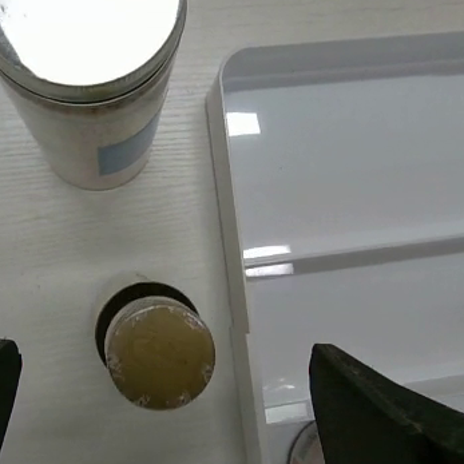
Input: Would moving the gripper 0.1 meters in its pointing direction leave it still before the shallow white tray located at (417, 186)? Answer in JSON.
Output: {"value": true}
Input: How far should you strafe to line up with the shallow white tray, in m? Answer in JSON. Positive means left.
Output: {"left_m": -0.139}
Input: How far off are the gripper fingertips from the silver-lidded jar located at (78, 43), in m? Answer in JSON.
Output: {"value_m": 0.085}
